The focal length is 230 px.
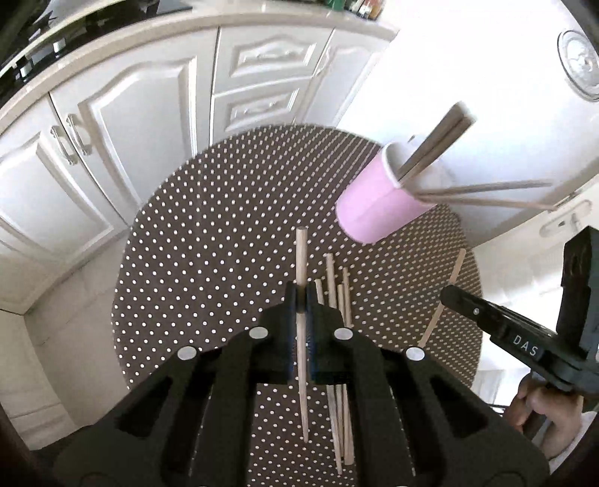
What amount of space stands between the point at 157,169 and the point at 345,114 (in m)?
1.018

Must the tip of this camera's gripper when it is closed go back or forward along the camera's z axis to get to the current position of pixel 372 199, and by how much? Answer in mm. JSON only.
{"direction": "forward", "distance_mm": 94}

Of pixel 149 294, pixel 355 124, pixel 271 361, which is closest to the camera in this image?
pixel 271 361

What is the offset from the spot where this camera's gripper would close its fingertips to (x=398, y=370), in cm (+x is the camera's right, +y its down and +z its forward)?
(3.2, 1.0, -7.1)

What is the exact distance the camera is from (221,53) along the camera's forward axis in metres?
0.421

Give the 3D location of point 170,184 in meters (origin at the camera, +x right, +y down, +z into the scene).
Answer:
(-0.150, -0.054, 0.234)

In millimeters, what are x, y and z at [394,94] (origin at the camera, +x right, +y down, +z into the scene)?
(444, -652, 897)

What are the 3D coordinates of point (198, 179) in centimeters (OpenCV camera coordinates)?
(-12.0, -6.2, 24.9)

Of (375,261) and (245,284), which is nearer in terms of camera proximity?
(245,284)

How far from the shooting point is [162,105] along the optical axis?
1.450 feet

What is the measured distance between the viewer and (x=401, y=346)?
24.5cm

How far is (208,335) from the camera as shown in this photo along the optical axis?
191mm

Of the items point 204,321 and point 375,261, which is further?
point 375,261

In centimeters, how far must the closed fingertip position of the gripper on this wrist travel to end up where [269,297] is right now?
10.3

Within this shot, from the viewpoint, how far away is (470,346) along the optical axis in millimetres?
278

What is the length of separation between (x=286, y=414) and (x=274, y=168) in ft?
0.938

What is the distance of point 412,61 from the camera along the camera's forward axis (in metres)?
0.722

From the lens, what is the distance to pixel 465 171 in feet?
2.728

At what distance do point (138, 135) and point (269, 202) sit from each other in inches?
19.34

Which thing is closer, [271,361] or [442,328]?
[271,361]

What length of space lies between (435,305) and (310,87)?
85.9cm

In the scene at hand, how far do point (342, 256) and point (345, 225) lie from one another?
0.122ft

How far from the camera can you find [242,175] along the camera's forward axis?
26.8 centimetres

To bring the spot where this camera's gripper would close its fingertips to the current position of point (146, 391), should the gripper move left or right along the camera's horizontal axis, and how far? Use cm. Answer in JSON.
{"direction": "left", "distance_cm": 4.1}

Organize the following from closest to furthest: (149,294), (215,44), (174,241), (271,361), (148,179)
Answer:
(271,361) < (149,294) < (174,241) < (215,44) < (148,179)

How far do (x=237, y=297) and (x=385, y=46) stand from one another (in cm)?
114.3

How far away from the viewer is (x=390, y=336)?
24.6cm
